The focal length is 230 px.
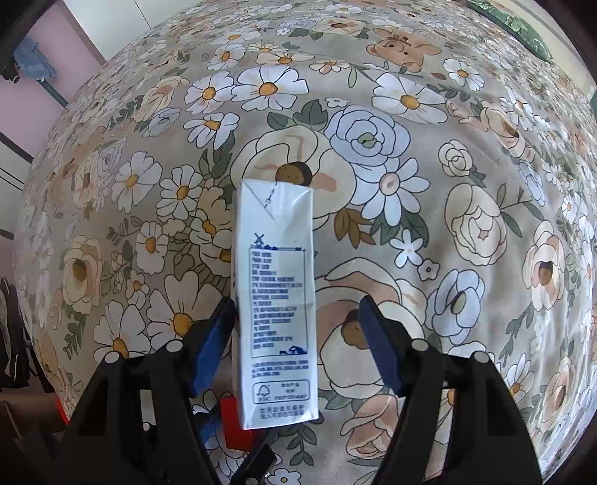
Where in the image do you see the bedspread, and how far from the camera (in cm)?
[447, 111], 16.0 cm

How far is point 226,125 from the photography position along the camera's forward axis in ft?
0.577

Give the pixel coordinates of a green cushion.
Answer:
[522,33]

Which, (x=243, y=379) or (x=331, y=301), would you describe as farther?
(x=331, y=301)

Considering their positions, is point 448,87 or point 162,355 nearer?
point 162,355

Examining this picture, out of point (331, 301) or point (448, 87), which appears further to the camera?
point (448, 87)

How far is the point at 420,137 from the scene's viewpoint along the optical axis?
0.155 meters

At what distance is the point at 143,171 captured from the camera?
173mm

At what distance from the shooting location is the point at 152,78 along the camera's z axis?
9.66 inches

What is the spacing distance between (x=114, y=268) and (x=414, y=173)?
259 mm

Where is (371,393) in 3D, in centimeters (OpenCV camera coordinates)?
(4.8, 9.4, 11.6)

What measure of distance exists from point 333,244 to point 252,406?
104mm

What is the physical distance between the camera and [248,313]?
0.097 meters

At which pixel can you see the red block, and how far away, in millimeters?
(233, 421), 107 millimeters

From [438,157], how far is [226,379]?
227mm

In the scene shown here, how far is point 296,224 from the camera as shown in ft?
0.365

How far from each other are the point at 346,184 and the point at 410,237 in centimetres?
5.7

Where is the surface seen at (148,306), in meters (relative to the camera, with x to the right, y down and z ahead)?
(-0.111, 0.047, 0.143)

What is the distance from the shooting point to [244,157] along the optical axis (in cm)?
16.5

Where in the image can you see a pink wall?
(75,49)

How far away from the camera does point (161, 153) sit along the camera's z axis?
17.5 cm

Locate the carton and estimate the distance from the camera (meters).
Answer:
[276, 298], 0.102 meters
